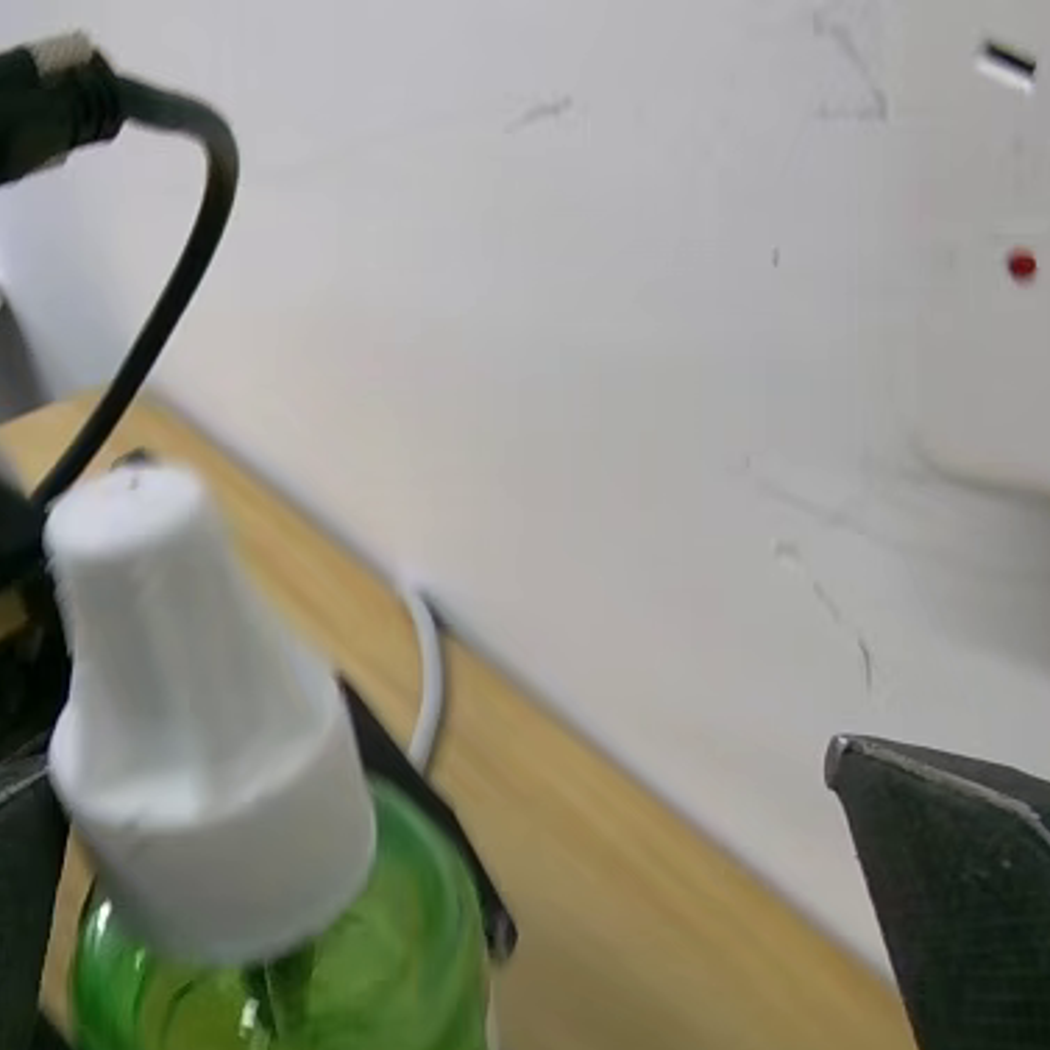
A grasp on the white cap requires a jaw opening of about 2.4 centimetres.
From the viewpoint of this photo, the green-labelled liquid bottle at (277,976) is 10.5 centimetres away.
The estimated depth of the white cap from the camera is 8.9 centimetres.
